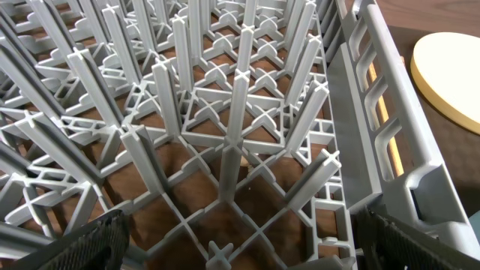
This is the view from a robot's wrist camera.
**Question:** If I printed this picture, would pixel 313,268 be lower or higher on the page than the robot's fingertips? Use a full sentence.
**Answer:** Pixel 313,268 is lower in the picture.

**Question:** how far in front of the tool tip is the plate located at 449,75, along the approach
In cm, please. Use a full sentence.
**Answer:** The forward offset of the plate located at 449,75 from the gripper's fingertips along the approach axis is 23.4 cm.

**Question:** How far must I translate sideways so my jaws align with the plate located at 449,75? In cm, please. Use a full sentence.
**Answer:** Measured left/right from the fingertips, the plate located at 449,75 sits 25.8 cm right.

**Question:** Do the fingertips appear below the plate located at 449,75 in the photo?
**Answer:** Yes.

